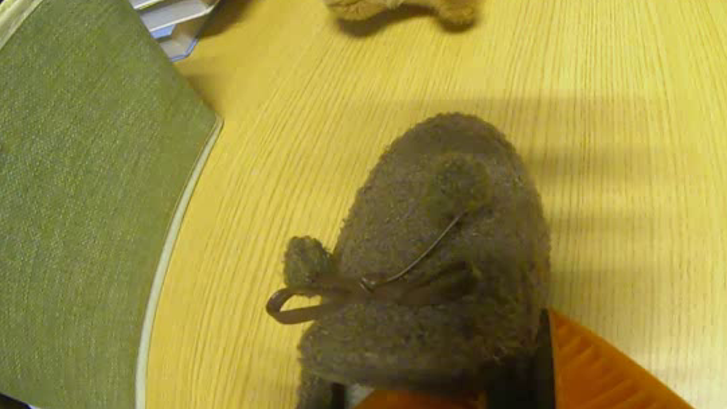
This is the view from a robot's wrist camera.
Relative to the camera, the round wooden table at (649, 39) sits at a depth of 21.0 cm.
Point (503, 59) is at a depth of 24.4 cm.
Comparing point (462, 401) with point (413, 70), the object at greater depth is point (413, 70).
Measured point to point, point (327, 155) and the round wooden table at (649, 39) are 21.6 cm apart.
The distance from the camera to point (327, 155) is 26.0 cm.
Point (462, 401) and point (413, 70) are 22.9 cm apart.
A straight line from point (425, 86) to point (399, 23) would be 8.1 cm long.
Between point (609, 115) and point (503, 59), the distance is 8.0 cm.
